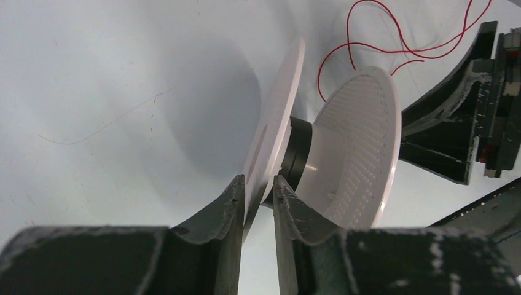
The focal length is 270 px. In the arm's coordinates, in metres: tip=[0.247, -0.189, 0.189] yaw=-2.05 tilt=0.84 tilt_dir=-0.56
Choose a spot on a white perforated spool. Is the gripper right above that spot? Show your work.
White perforated spool: pixel (360, 114)
Spot straight below the gripper: (259, 181)
Error right in the picture ≈ 0.072 m
Error up in the picture ≈ 0.041 m
Picture right, in the arm's axes = (cos(yaw), sin(yaw)) = (cos(-2.05), sin(-2.05)) = (-0.461, -0.887)
Picture up, in the arm's axes = (-sin(yaw), cos(yaw)) = (0.887, -0.461)
Move = error right × picture right + error up × picture up = 0.072 × (-0.461, -0.887) + 0.041 × (0.887, -0.461) = (0.003, -0.083) m
New position = tip + move = (0.247, -0.189) + (0.003, -0.083) = (0.250, -0.272) m
Length of the move = √(0.003² + (-0.083)²) = 0.083 m
Lined up (within 0.02 m)? 0.083 ≥ 0.02, so no
